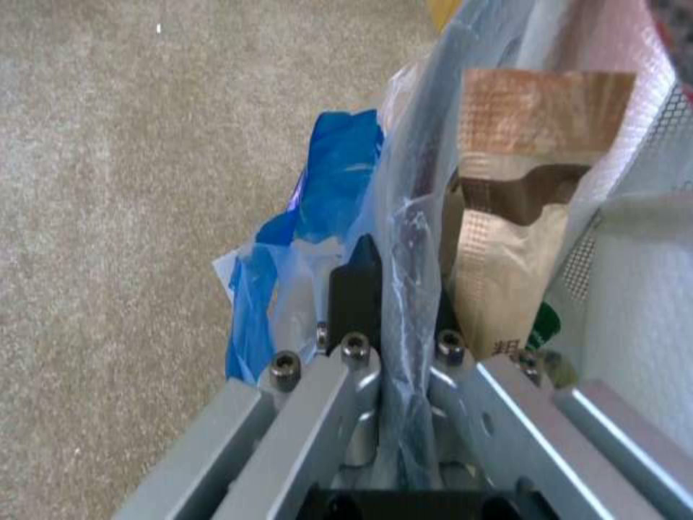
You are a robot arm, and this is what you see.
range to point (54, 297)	328 mm
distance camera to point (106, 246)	355 mm
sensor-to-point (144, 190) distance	384 mm
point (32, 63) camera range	400 mm
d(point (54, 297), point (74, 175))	105 mm
